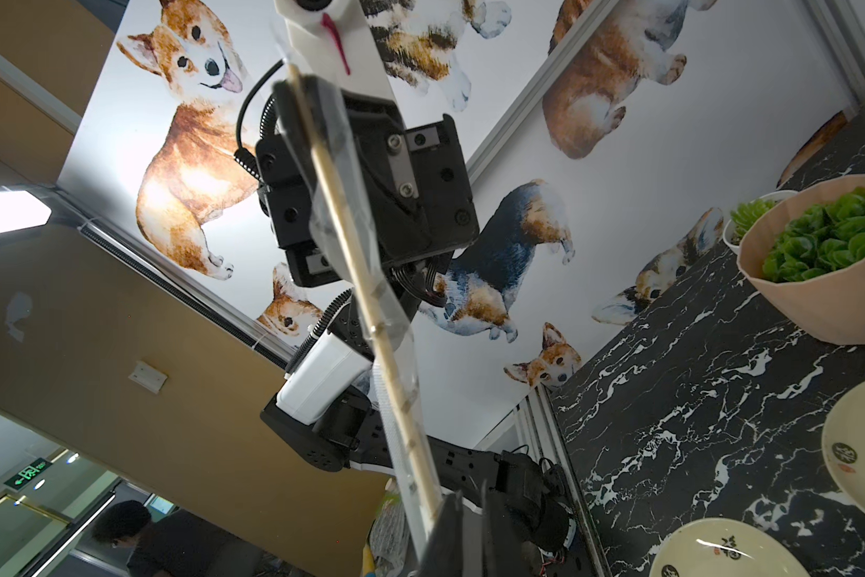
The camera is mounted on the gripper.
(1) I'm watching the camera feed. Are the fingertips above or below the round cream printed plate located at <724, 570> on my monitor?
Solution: above
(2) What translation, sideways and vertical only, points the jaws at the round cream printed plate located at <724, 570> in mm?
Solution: 246 right and 281 down
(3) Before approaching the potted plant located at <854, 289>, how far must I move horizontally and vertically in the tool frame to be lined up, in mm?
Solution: 343 right and 40 down
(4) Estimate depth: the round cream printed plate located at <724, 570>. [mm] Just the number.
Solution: 346
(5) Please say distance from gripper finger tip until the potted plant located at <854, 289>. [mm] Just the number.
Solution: 416
